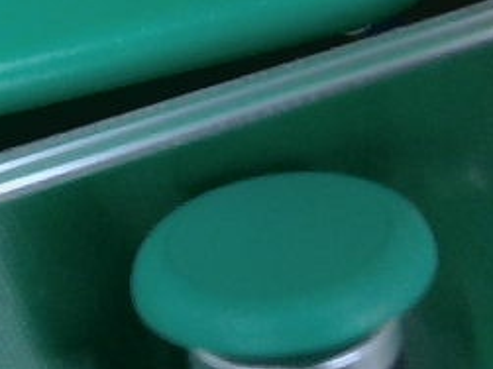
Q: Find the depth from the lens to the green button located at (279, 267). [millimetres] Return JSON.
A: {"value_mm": 121}
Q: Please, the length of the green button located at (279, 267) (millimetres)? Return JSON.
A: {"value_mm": 41}
